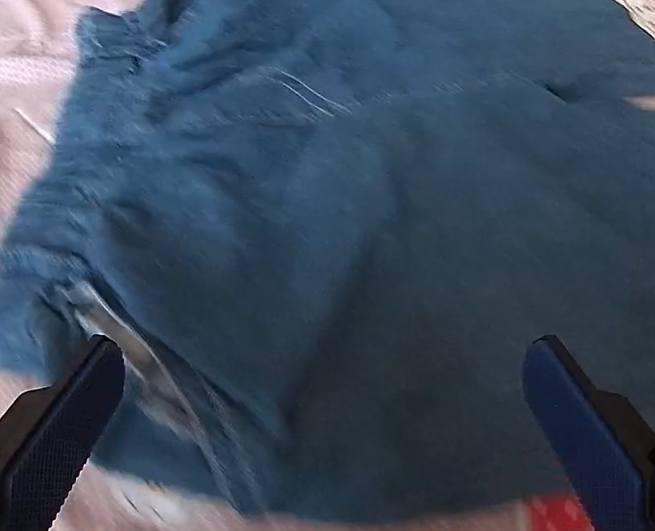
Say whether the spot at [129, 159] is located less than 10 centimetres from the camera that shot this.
no
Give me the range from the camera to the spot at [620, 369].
15.8 centimetres
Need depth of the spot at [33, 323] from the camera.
14.1 centimetres
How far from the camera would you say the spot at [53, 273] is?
14.8 centimetres
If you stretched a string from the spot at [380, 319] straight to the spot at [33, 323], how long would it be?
11.4 centimetres
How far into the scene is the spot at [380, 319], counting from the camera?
15.8 centimetres
